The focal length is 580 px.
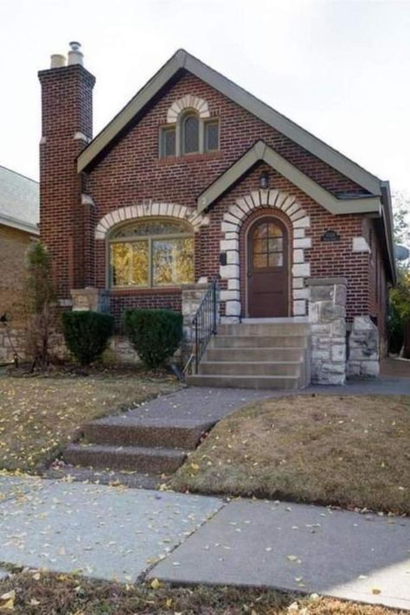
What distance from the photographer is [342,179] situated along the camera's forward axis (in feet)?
36.1

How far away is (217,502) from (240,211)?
7605 mm

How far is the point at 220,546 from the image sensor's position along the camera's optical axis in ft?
12.1

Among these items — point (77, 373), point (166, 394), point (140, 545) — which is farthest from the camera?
point (77, 373)

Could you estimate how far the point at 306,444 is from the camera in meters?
5.48

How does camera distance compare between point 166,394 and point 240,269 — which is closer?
point 166,394

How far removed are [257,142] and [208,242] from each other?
2164 mm

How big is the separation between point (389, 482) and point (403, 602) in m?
1.94

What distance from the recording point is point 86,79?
13000mm

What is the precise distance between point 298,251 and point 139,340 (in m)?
3.45

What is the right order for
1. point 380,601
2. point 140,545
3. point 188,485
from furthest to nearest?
point 188,485 → point 140,545 → point 380,601

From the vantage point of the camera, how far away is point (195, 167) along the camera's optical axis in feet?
39.8

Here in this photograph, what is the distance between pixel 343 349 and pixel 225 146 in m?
4.98

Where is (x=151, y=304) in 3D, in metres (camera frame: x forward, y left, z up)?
(12.34, 1.13, 0.07)

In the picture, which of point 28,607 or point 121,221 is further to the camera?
point 121,221

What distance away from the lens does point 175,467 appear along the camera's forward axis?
5602 millimetres

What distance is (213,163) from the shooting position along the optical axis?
472 inches

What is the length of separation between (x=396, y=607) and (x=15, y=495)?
3.33 meters

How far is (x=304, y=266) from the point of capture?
36.0ft

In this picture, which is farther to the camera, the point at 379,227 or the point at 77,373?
the point at 379,227

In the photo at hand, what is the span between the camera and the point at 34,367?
11258 millimetres

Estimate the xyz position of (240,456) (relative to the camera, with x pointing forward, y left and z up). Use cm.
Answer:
(540, -33, -139)

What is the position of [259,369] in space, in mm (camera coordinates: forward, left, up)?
(9289, -882, -1000)
